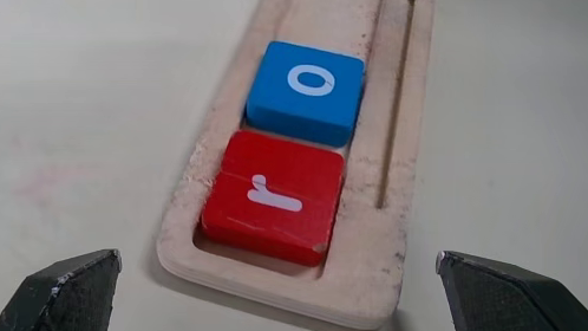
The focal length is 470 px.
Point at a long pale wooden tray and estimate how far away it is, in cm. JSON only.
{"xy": [361, 4], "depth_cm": 17.5}
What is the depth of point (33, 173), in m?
0.133
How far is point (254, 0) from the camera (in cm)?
17.8
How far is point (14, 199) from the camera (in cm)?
12.8
